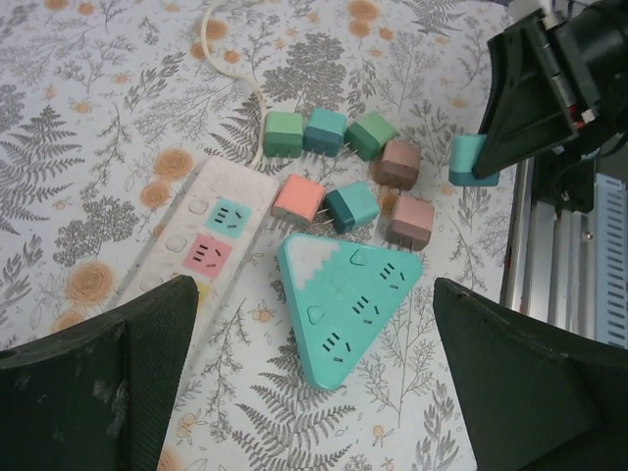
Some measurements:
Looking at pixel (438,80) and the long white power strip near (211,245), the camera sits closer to the long white power strip near (211,245).
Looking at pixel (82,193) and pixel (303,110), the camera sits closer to pixel (82,193).
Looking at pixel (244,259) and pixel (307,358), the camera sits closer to pixel (307,358).
